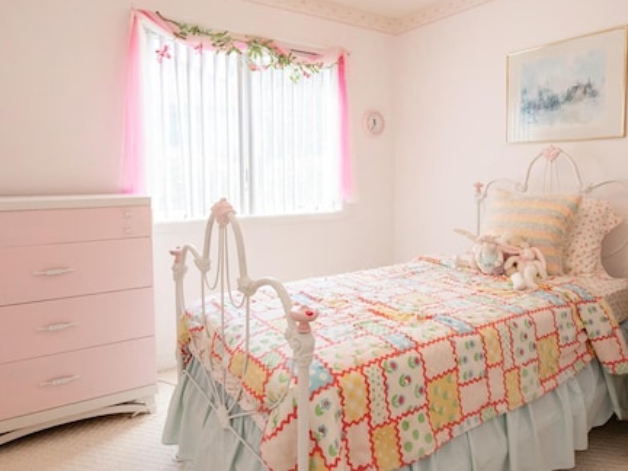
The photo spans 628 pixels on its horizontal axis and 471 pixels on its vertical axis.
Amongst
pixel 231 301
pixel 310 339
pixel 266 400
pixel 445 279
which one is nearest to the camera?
pixel 310 339

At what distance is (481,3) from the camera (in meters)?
3.15

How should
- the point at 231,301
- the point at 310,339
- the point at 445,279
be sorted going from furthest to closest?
the point at 445,279
the point at 231,301
the point at 310,339

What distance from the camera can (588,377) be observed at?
2.05 metres

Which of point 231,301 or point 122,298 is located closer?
point 231,301

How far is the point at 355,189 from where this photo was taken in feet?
12.8

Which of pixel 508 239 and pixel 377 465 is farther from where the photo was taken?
pixel 508 239

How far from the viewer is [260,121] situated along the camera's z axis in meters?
3.41

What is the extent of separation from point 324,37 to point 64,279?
2.53m

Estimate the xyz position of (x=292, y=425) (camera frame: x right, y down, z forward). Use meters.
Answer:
(-0.05, 0.53, 1.32)

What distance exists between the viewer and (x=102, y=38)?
282 cm

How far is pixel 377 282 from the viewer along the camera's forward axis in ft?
7.95

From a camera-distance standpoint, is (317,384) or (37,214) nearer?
(317,384)

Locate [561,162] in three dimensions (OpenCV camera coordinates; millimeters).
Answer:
(1604, -474, 2797)

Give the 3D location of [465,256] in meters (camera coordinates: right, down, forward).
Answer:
(0.93, 0.13, 2.71)

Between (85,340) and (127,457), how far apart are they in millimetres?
608

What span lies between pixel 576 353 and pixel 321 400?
135 cm

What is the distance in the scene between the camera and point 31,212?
7.55ft

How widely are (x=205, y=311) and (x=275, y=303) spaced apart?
30 centimetres

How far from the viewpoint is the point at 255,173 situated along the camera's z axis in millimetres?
3436

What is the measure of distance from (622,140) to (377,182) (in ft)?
6.48

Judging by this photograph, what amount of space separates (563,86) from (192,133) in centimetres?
246

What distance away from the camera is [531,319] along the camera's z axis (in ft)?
6.14
